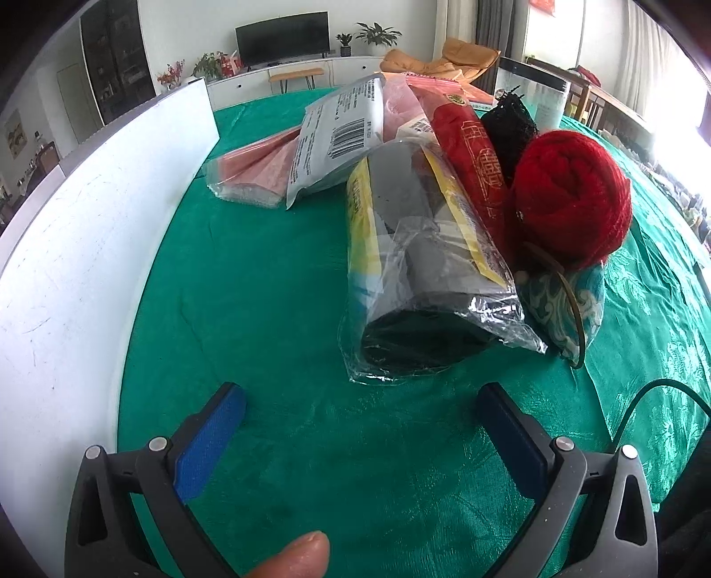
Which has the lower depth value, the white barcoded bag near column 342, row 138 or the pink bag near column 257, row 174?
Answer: The white barcoded bag
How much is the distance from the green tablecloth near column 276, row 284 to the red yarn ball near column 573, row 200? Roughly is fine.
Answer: 0.14 metres
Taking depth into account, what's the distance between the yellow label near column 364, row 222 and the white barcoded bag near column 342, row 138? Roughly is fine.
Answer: 0.10 metres
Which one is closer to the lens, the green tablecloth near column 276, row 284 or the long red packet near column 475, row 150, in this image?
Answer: The long red packet
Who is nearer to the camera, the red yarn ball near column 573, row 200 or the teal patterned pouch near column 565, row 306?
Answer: The red yarn ball
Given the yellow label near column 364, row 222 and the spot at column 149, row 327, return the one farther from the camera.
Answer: The spot at column 149, row 327
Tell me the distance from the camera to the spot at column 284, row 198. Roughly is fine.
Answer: 0.18 metres
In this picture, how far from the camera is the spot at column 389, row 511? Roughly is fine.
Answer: 0.08 metres
